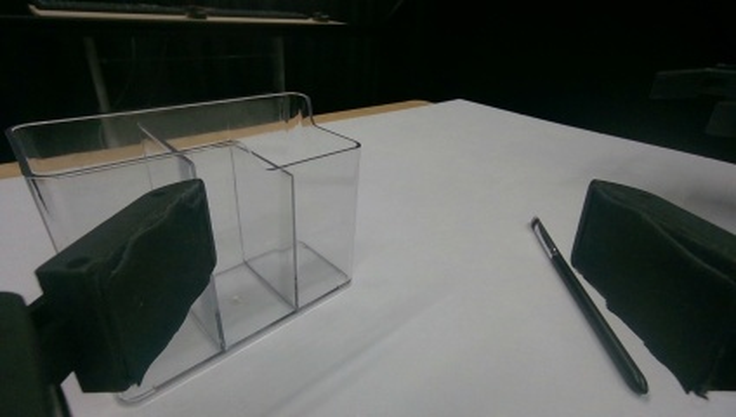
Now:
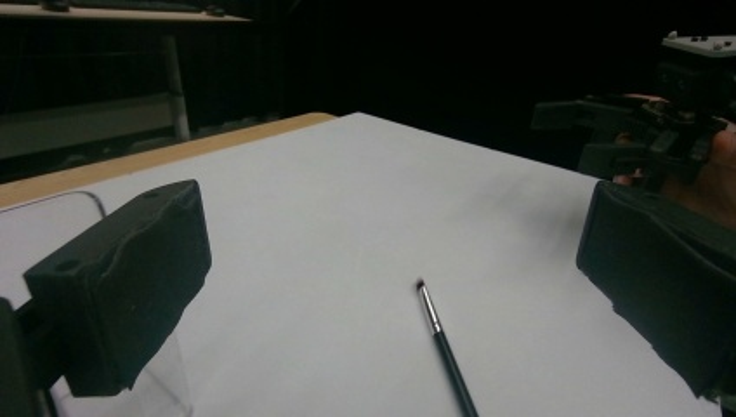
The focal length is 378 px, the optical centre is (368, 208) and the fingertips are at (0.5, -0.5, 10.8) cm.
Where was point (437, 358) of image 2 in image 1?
[557, 273]
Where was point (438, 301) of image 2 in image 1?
[552, 237]
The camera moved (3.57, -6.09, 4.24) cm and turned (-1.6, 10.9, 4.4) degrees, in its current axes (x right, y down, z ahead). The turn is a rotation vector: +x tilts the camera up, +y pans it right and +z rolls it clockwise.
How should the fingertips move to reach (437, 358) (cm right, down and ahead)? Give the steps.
In image 1: (557, 273)
Lens distortion: small
Corrected for the turn = (557, 273) rotated by (1.6, -10.9, -4.4) degrees = (477, 247)
Shift in y = 247 - 358 = -111 px
Pixels from centre = 247 - 208 = 39 px
Depth = (focal length × move down - pixels from centre × move ahead) / shift = (378 × (-6.09) - 39 × 4.24) / (-111) = (-2302.02 - 165.36) / (-111) = -2467.38 / (-111) = 22.2 cm
Right of the camera = (x - centre x) × depth / focal length = (437 - 368) × 22.2 / 378 = 4.1 cm
Down from the camera = (y - centre y) × depth / focal length = (358 - 208) × 22.2 / 378 = 8.8 cm
Offset = (right, down, depth) - fingertips = (4.1, 8.8, 22.2) - (0.5, -0.5, 10.8) = (3.6, 9.3, 11.4) cm
Is that point where the fingertips would close? no
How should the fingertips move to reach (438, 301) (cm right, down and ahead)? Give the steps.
In image 1: (552, 237)
Lens distortion: small
Corrected for the turn = (552, 237) rotated by (1.6, -10.9, -4.4) degrees = (471, 214)
Shift in y = 214 - 301 = -87 px
Pixels from centre = 214 - 208 = 6 px
Depth = (focal length × move down - pixels from centre × move ahead) / shift = (378 × (-6.09) - 6 × 4.24) / (-87) = (-2302.02 - 25.44) / (-87) = -2327.46 / (-87) = 26.8 cm
Right of the camera = (x - centre x) × depth / focal length = (438 - 368) × 26.8 / 378 = 5.0 cm
Down from the camera = (y - centre y) × depth / focal length = (301 - 208) × 26.8 / 378 = 6.6 cm
Offset = (right, down, depth) - fingertips = (5.0, 6.6, 26.8) - (0.5, -0.5, 10.8) = (4.5, 7.1, 16.0) cm
Is that point where the fingertips would close? no
